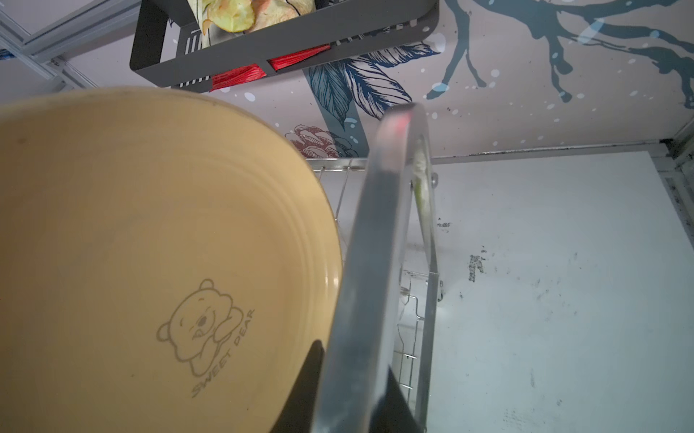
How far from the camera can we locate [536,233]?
0.42 meters

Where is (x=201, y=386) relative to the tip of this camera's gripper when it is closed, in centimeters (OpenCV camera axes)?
(-6.8, 2.7, 2.2)

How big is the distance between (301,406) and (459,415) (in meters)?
0.40

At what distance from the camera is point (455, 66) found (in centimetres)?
41.8

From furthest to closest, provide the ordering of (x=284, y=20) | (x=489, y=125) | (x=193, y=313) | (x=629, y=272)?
(x=489, y=125), (x=629, y=272), (x=284, y=20), (x=193, y=313)

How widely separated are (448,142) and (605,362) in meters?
0.42

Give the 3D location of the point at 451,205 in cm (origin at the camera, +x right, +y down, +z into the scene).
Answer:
(21.4, -1.4, 49.4)

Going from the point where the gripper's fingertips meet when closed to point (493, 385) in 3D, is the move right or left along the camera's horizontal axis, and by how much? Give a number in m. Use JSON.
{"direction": "right", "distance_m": 0.214}

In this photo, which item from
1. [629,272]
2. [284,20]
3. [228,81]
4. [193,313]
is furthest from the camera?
[629,272]

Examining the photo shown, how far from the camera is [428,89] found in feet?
1.51

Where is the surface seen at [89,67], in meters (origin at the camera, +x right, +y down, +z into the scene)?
(-0.583, -0.311, 0.554)

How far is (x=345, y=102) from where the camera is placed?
0.52m

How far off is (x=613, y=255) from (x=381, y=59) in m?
0.47

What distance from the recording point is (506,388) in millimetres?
344

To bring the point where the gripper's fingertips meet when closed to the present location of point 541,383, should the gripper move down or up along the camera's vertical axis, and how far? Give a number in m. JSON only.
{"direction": "down", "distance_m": 0.169}

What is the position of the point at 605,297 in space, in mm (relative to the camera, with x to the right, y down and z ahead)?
(379, 115, 355)

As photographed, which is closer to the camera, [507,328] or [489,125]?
[507,328]

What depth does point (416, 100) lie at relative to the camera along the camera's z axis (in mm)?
484

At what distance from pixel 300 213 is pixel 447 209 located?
16.44 inches

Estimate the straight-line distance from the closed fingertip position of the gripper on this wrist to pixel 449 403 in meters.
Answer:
0.37

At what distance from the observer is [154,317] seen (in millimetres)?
101

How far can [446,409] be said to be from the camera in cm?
35.4

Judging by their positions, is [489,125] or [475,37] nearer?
[475,37]

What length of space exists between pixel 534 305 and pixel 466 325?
0.11 metres

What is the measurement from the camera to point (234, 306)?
0.13 m

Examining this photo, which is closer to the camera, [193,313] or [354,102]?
[193,313]

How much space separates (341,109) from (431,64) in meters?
0.20
